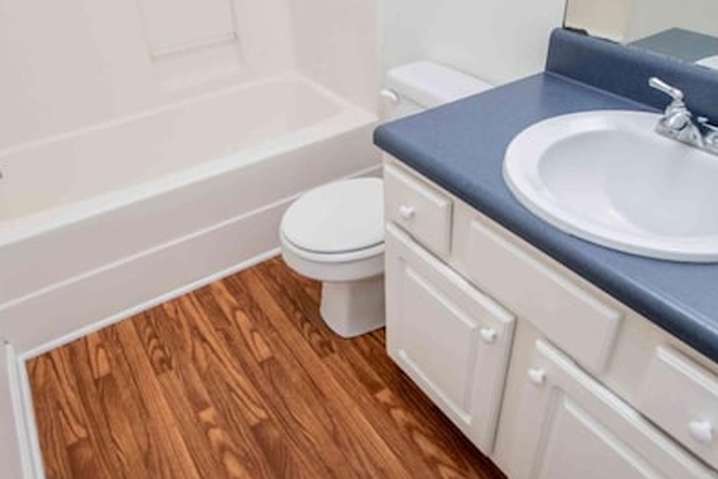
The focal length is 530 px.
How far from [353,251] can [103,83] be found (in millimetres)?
1443

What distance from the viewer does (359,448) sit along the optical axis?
1467 mm

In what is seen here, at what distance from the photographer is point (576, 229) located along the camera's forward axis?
0.89 metres

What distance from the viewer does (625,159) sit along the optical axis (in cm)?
117

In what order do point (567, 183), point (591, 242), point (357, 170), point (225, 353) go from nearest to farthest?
point (591, 242) < point (567, 183) < point (225, 353) < point (357, 170)

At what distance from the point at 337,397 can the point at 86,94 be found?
1.67 m

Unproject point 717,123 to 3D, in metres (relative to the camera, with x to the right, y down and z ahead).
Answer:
(0.67, -0.22, 1.14)

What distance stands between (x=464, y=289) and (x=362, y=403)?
2.02ft

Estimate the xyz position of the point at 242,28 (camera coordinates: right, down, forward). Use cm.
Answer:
(-56, -98, 251)

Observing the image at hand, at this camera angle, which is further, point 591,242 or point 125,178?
point 125,178

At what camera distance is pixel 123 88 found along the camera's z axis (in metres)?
2.28

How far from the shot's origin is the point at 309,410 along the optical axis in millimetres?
1565

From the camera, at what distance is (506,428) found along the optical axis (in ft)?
4.03

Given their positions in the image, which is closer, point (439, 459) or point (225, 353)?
point (439, 459)

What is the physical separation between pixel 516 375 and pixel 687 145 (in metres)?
0.53

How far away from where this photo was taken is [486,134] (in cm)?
117

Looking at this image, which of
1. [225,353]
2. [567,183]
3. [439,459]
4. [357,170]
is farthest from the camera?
[357,170]

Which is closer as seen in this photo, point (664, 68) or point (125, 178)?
point (664, 68)

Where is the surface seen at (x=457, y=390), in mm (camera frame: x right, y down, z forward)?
(231, 369, 1325)

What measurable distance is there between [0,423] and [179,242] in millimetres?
867

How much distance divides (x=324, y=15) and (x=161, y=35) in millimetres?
711

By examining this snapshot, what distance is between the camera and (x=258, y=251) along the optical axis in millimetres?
2133

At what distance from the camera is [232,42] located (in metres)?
2.52
